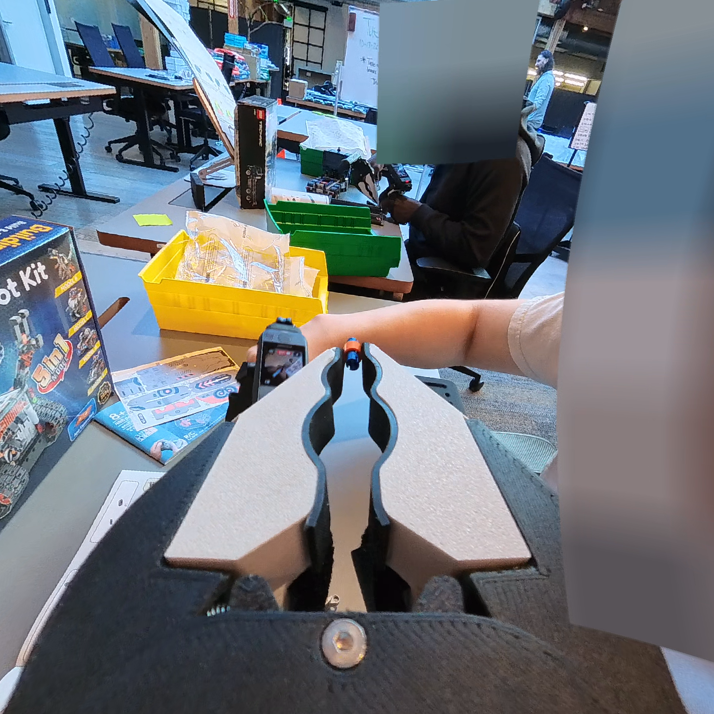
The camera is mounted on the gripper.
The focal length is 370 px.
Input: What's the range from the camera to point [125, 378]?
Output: 53.1 centimetres
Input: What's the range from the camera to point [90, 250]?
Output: 231.0 centimetres
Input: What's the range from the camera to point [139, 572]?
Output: 6.0 centimetres
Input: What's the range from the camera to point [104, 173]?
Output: 363.3 centimetres
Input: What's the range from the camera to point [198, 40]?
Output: 133.2 centimetres
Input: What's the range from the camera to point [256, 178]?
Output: 114.3 centimetres
